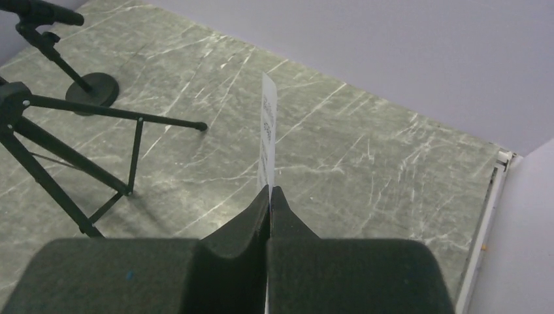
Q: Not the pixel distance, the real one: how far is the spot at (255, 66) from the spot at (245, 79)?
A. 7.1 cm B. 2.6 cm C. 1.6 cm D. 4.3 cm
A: D
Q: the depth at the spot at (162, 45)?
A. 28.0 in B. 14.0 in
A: A
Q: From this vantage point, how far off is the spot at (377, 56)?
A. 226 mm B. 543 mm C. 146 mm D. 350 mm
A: B
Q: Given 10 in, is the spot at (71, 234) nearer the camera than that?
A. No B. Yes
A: A
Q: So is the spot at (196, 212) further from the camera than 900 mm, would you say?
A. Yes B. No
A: B
